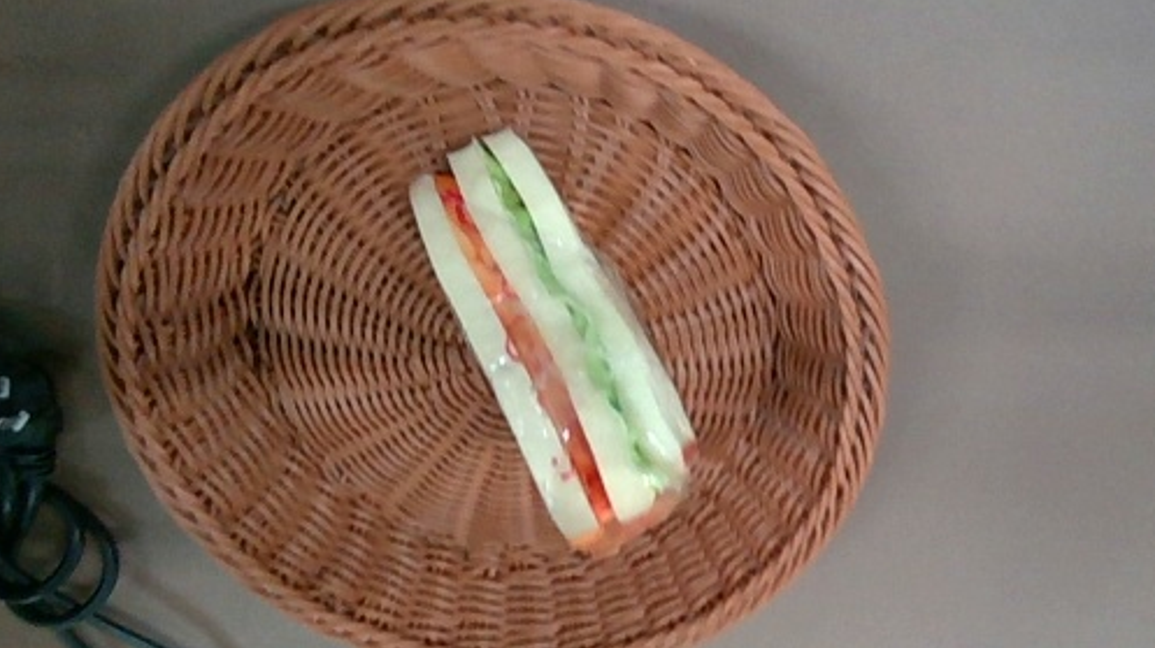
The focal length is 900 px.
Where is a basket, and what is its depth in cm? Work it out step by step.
Position in the image: (205, 298)
Endpoints: (98, 332), (888, 332)
Apparent size = 888 - 98 = 790 px
Real size ~ 28.7 cm
Depth = focal length * real size / apparent size = 900 * 28.7 / 790 = 32.7 cm
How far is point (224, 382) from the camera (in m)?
0.367
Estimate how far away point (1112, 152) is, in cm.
36.0
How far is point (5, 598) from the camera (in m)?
0.416
